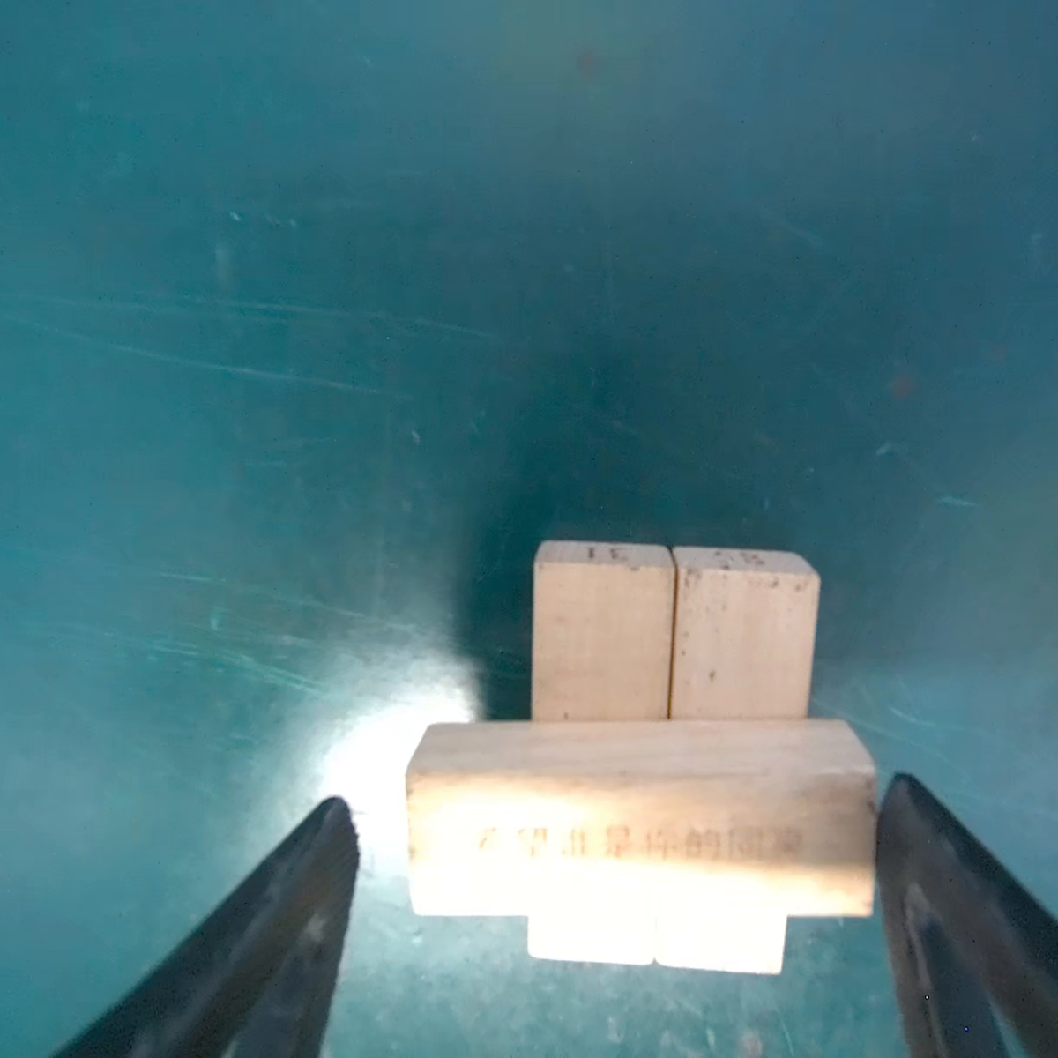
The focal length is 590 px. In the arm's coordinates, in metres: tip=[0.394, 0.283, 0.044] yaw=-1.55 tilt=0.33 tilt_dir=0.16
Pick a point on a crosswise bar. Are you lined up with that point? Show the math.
Crosswise bar: pixel (640, 815)
Where the gripper would land: (581, 825)
Error right in the picture ≈ 0.010 m
Error up in the picture ≈ 0.004 m
Picture right, in the arm's axes = (cos(yaw), sin(yaw)) = (cos(-1.55), sin(-1.55)) = (0.021, -1.000)
Picture up, in the arm's axes = (-sin(yaw), cos(yaw)) = (1.000, 0.021)
Move = error right * picture right + error up * picture up = 0.010 * (0.021, -1.000) + 0.004 * (1.000, 0.021) = (0.004, -0.010) m
Target = tip + move = (0.394, 0.283) + (0.004, -0.010) = (0.398, 0.273) m
Distance to move = sqrt(0.004^2 + (-0.010)^2) = 0.011 m
Lined up (within 0.02 m)? 0.011 < 0.02, so yes
